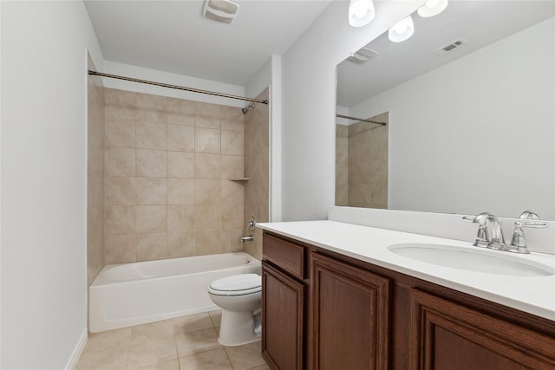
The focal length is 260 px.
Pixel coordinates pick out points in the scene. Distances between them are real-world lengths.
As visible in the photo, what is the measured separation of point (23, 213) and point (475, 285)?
1411mm

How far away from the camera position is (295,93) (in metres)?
2.19

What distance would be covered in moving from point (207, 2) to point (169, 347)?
92.7 inches

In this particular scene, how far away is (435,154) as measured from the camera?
1169 millimetres

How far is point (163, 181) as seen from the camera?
279 centimetres

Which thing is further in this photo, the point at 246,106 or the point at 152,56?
the point at 246,106

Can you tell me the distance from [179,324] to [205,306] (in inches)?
10.4

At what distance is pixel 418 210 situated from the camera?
3.99ft

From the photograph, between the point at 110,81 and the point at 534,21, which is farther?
the point at 110,81

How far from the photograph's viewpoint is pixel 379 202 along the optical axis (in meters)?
1.45

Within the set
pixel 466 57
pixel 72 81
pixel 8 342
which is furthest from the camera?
pixel 72 81

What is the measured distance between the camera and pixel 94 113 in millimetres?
2080

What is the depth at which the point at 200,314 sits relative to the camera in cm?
220

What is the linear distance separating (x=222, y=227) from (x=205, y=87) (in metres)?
1.65

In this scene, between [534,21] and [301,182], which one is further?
[301,182]

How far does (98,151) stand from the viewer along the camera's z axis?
7.35ft

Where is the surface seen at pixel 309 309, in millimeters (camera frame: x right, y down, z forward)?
(133, 523, 1074)

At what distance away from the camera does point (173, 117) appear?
9.32 feet

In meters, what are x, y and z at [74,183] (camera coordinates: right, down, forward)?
(-1.24, -0.01, 1.56)

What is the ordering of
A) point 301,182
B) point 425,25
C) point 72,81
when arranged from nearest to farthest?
point 425,25
point 72,81
point 301,182

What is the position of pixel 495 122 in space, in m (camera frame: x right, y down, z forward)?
(0.81, -0.23, 0.95)

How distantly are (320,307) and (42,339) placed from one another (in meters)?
1.20

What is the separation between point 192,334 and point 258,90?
2.33m
